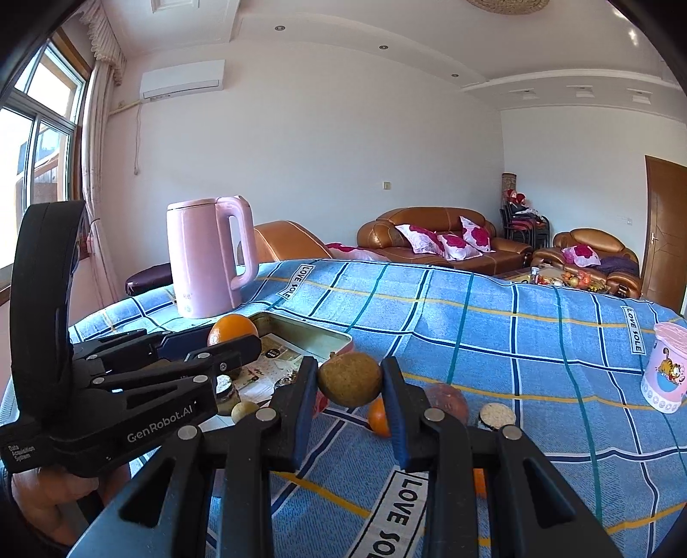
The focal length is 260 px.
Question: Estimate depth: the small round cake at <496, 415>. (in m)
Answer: I'd estimate 0.168 metres.

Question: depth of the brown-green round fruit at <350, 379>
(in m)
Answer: Depth: 0.104 metres.

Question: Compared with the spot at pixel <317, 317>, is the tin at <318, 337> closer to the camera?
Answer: yes

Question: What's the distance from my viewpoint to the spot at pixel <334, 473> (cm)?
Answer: 16.0 centimetres from the camera.

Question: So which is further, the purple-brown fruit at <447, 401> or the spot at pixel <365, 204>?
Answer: The spot at pixel <365, 204>, I'd say.

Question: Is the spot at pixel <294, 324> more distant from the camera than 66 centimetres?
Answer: no

